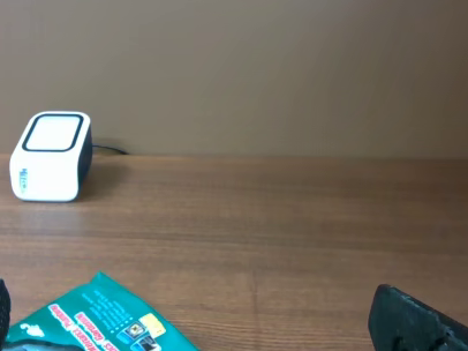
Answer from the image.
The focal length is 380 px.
To line the gripper up with the teal packet, it needs to move 7 cm left.
For the fingertips to be even with the teal packet, the arm must advance 13 cm.
Going by the hand-eye camera, the hand must shift toward the teal packet down.
